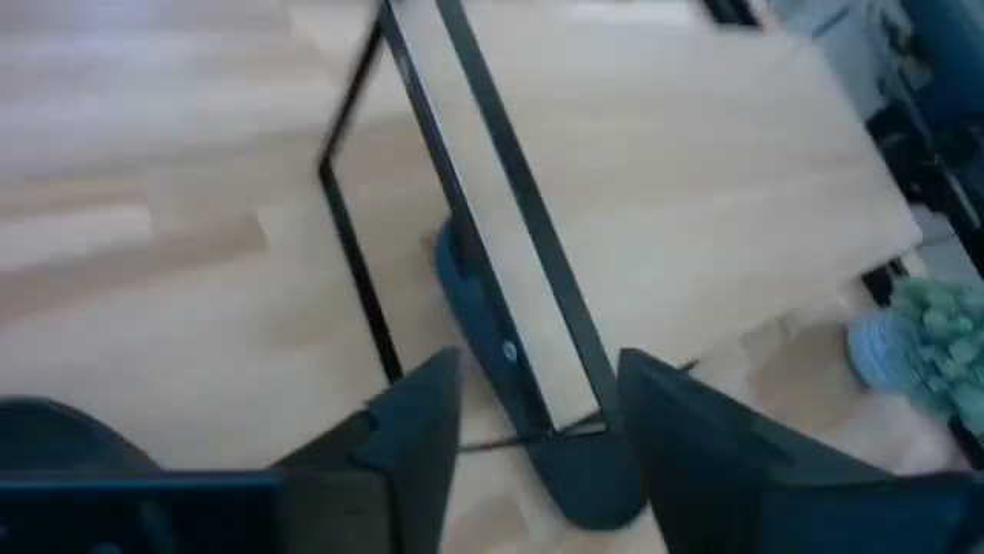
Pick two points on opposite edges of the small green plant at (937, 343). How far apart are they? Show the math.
True size ~ 13.2 cm
Opposite edges: (937, 280), (937, 416)
Size in pixels = 416 - 280 = 136 px
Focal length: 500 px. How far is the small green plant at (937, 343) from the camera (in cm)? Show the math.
Depth = focal length * true size / size in pixels = 500 * 13.2 / 136 = 48.5 cm
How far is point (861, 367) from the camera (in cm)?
53.4
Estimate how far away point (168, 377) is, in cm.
25.7
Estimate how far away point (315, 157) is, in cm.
33.5
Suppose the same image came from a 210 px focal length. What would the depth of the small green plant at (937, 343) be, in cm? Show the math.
Depth = focal length * true size / size in pixels = 210 * 13.2 / 136 = 20.4 cm
